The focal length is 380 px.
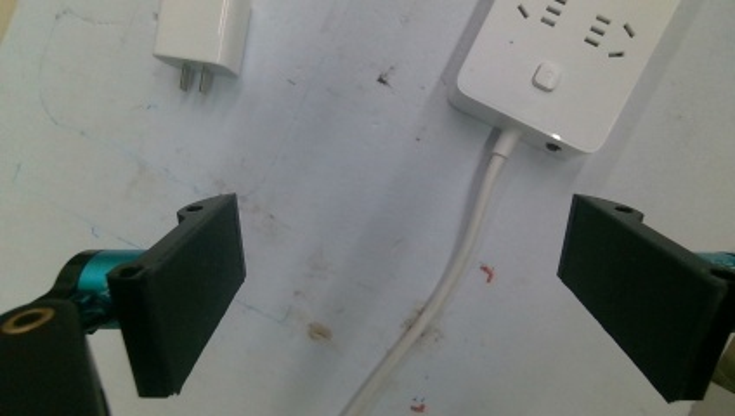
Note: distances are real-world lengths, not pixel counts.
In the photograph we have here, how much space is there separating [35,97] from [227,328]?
0.673 ft

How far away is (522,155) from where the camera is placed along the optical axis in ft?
0.752

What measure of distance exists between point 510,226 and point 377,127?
10.3 centimetres

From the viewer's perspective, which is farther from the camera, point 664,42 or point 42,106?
point 42,106

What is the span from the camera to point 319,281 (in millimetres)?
242

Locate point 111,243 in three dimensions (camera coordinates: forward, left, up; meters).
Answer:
(0.254, 0.174, -0.024)

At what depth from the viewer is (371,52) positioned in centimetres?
23.5

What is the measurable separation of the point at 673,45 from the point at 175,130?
0.311 m

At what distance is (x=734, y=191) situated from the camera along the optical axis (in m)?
0.221

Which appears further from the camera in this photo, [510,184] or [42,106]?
[42,106]

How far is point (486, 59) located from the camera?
0.201 meters

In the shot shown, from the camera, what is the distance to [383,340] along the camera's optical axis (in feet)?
0.788

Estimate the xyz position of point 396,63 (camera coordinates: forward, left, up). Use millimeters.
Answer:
(234, -18, 90)

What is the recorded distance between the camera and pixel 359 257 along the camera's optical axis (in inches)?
9.44

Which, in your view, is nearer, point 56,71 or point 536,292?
point 536,292

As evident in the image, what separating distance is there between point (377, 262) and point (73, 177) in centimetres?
21.4

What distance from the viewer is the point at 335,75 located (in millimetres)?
237

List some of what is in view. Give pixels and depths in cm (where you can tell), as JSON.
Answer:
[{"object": "cord", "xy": [448, 281]}, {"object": "adapter", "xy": [203, 40], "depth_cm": 22.2}]
